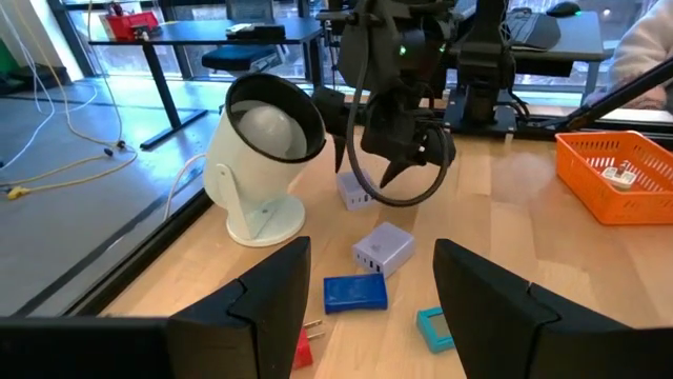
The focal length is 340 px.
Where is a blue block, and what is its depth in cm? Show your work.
Pixel: (353, 293)
Edges: (324, 295), (386, 290)
Apparent size = sqrt((386 - 324)^2 + (295 - 290)^2) = 62 px
Real size: about 6.1 cm
Distance from the camera = focal length * real size / apparent size = 340 * 6.1 / 62 = 33.5 cm
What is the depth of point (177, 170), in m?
2.35
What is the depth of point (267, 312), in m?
0.06
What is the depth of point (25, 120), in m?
3.25
